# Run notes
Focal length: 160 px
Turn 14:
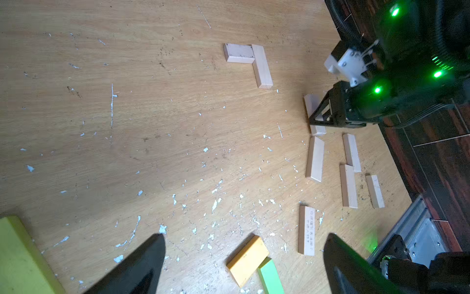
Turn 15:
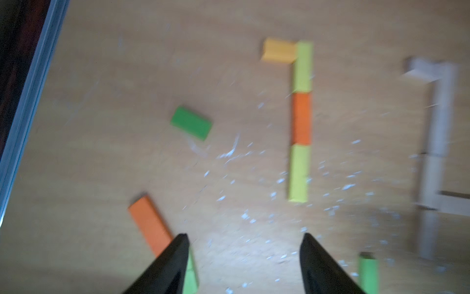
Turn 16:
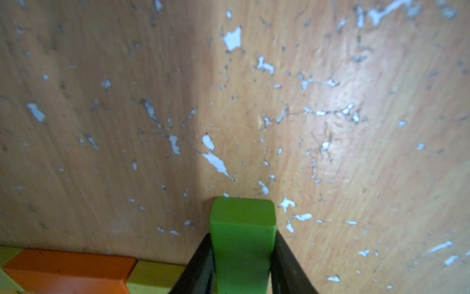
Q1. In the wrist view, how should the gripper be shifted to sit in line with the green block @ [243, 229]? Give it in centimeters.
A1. Right by 0.1 cm, up by 2.6 cm.

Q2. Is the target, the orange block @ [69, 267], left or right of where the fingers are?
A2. Left.

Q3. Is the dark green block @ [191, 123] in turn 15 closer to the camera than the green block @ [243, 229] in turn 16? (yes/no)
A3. No.

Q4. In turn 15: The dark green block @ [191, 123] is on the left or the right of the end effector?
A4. Left.

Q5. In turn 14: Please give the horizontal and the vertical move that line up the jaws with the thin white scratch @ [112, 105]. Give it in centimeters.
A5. Left by 17.3 cm, up by 3.7 cm.

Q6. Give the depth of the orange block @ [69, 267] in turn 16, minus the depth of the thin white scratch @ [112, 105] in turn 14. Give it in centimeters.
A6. -11.5 cm.

